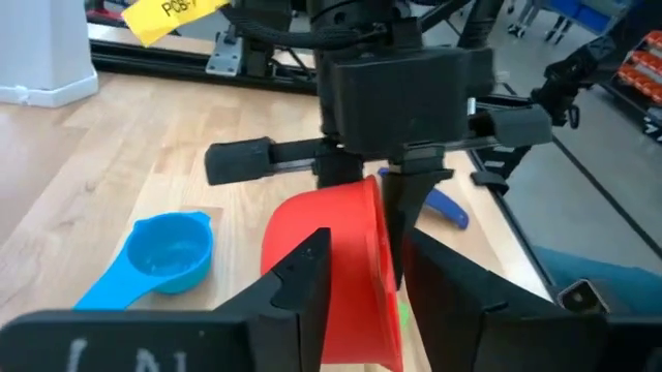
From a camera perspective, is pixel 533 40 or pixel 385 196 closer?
pixel 385 196

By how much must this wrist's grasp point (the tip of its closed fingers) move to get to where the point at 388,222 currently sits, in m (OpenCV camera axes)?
(0.022, 0.001, 0.089)

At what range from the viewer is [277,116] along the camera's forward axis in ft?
1.744

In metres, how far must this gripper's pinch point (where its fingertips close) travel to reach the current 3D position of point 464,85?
0.069

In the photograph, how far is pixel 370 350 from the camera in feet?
0.411

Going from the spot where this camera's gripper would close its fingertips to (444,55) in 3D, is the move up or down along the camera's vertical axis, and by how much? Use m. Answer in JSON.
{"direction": "up", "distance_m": 0.066}

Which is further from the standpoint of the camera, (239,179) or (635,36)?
(635,36)

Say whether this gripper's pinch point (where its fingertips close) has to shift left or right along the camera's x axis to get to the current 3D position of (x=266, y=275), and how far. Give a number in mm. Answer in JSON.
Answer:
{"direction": "left", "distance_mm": 25}

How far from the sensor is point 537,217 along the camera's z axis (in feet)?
5.718

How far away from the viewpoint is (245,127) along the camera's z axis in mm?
496

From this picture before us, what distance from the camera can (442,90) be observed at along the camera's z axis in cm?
12.0

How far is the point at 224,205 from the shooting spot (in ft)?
1.259

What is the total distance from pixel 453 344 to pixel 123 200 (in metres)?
0.388

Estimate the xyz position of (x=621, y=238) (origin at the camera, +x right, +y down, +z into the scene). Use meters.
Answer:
(1.515, 0.257, 1.746)

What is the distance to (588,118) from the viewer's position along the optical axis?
2.735 m

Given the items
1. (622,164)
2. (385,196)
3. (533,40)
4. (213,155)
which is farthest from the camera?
(533,40)

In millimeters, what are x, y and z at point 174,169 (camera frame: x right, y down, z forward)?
(-195, -24, 409)

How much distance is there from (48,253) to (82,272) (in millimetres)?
39

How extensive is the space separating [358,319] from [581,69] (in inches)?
27.38

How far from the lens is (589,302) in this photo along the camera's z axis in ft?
1.085

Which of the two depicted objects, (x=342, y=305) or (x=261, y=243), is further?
(x=261, y=243)

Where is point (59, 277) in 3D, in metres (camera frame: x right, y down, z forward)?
(-0.241, 0.077, 0.291)

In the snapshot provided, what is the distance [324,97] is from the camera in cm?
17.3

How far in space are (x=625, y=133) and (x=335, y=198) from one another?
136.15 inches

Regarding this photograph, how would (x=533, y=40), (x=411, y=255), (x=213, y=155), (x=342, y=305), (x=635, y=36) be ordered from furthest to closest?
(x=533, y=40) > (x=635, y=36) > (x=213, y=155) > (x=342, y=305) > (x=411, y=255)

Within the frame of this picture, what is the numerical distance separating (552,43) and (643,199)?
2.446 m

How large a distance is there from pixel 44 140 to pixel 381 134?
462mm
